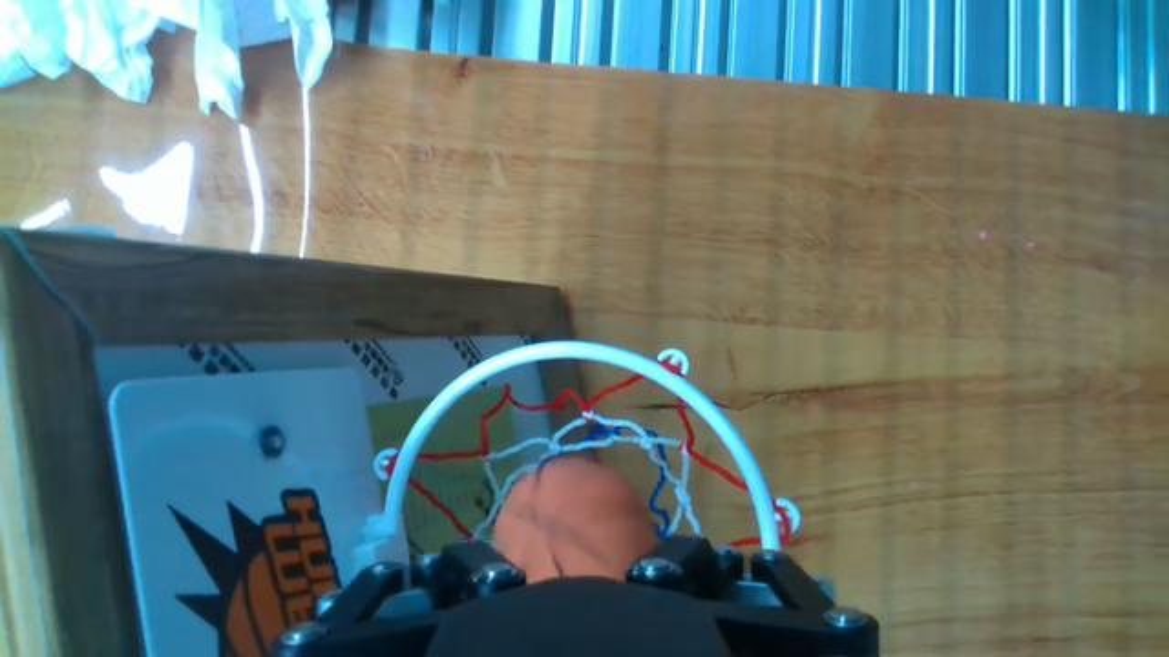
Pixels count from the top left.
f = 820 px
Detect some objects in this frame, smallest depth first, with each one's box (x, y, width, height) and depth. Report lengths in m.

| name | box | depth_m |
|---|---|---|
| wooden box | [0, 230, 568, 425] | 0.197 |
| mini basketball hoop | [358, 341, 442, 223] | 0.282 |

